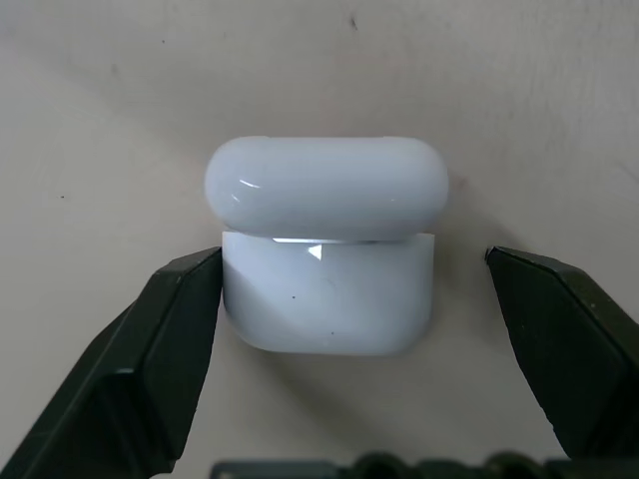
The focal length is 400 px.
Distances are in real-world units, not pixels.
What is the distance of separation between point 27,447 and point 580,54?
0.133 m

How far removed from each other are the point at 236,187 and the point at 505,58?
74mm

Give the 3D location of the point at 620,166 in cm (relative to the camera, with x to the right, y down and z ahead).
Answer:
(7.4, -1.8, 9.5)

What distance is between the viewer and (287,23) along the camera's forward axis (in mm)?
100

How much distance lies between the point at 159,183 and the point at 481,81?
0.288 feet

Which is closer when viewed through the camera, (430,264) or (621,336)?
(621,336)

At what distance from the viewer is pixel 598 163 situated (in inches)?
3.76

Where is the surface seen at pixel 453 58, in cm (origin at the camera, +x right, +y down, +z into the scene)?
(3.3, -4.6, 9.7)

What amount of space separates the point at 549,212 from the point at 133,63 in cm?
11.6

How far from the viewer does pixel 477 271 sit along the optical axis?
0.322 feet

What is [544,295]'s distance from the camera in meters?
0.076

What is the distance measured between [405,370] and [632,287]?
0.198 ft

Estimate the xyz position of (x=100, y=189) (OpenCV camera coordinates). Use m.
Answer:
(-0.062, -0.014, 0.108)

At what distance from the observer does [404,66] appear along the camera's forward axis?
0.098 m

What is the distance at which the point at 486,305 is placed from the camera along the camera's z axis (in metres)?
0.097

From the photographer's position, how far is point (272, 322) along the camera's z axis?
8.7 centimetres

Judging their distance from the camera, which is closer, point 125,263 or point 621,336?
point 621,336

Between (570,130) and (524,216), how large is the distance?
24mm

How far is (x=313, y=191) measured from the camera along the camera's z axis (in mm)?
74

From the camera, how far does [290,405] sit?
0.100 metres
